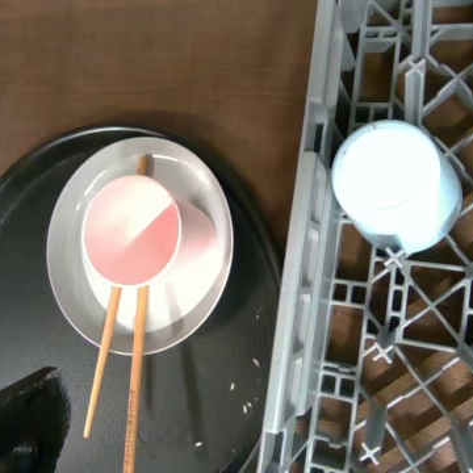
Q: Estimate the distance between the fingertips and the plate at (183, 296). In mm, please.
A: 281 millimetres
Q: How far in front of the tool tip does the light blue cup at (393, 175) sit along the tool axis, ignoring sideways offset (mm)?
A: 143 millimetres
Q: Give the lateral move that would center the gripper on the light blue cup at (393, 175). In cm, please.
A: Right by 6.4 centimetres
